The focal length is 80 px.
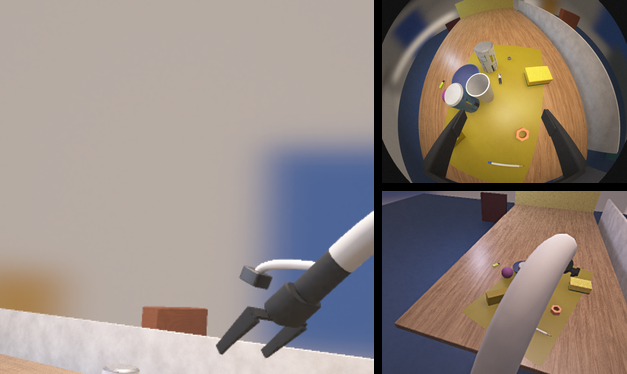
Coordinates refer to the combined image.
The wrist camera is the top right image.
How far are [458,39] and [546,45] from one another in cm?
64.7

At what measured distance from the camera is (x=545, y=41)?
0.399 m

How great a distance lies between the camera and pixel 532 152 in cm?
21.1

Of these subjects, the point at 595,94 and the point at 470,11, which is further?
the point at 470,11

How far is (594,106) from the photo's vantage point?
229 mm

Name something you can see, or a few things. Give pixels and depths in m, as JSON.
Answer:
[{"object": "can", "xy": [460, 98], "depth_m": 0.175}, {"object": "nut", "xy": [524, 136], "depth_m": 0.223}, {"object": "battery", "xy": [499, 79], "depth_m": 0.308}, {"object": "cup", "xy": [480, 87], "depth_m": 0.262}, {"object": "pencil", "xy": [504, 164], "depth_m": 0.196}, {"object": "sponge", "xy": [537, 75], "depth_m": 0.270}]

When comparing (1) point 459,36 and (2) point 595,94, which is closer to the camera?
(2) point 595,94

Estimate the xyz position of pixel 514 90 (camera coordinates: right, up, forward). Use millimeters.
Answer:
(37, 4, 298)

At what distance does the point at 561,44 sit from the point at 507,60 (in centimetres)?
43.9

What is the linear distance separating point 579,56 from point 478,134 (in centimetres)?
62.2

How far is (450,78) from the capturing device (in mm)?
351

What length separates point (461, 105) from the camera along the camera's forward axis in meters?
0.188

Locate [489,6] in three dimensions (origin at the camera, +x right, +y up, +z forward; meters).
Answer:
(-0.244, 1.378, 0.777)

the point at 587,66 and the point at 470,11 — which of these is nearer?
the point at 587,66

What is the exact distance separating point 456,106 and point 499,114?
0.476 feet

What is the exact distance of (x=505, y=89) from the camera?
0.303m

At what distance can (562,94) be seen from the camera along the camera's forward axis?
0.274 meters

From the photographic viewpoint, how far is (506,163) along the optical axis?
0.202 meters
